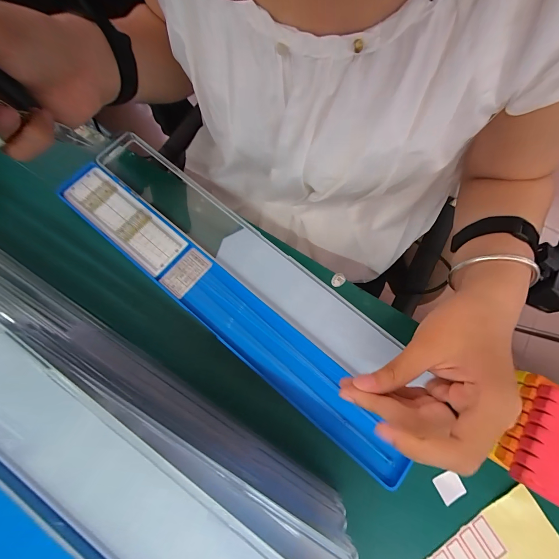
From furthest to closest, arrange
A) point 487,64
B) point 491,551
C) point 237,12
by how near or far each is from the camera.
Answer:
point 491,551 → point 237,12 → point 487,64

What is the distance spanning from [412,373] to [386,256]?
0.228m

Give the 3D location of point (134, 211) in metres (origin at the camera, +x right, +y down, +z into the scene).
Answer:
(-0.159, -0.075, 0.305)

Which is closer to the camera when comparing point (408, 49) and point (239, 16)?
point (408, 49)

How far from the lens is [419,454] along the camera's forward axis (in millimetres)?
145

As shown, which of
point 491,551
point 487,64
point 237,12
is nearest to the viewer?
point 487,64

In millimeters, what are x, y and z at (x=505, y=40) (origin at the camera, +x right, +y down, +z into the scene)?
(123, -130, 147)

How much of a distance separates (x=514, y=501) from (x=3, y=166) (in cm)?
65.2

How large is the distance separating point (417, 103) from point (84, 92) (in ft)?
0.799

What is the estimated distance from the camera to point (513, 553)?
0.222m

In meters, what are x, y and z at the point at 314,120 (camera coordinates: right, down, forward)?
(0.028, -0.122, 0.209)

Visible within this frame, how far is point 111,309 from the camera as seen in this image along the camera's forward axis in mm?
289

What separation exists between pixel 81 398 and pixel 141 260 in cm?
14.9

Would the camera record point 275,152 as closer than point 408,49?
No

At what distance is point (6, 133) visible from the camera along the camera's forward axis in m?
0.179

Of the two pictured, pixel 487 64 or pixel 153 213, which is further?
pixel 153 213

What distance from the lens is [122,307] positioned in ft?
0.965

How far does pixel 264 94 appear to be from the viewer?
219 millimetres

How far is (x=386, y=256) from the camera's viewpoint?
38.5 cm

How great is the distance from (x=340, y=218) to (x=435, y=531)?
322 mm

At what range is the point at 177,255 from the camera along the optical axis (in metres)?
0.295

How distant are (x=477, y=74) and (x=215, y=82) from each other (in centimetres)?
18.7

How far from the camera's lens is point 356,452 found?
24.7 cm
